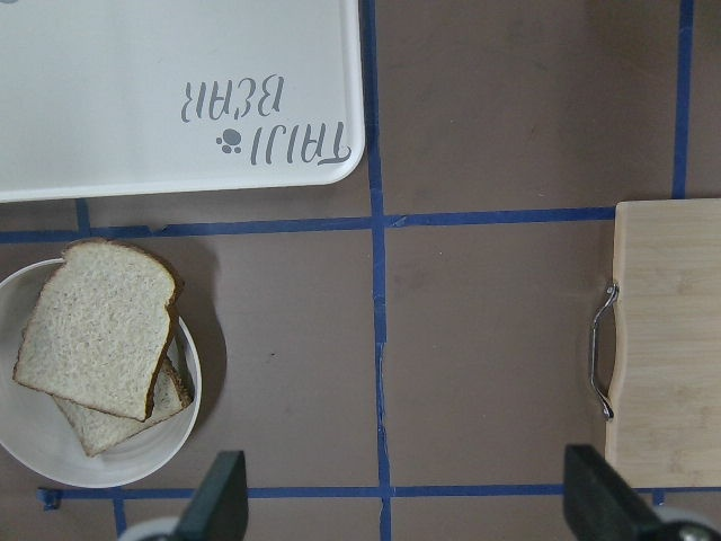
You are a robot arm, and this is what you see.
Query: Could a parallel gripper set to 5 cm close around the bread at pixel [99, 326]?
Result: No
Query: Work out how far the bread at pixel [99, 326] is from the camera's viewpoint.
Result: 402 mm
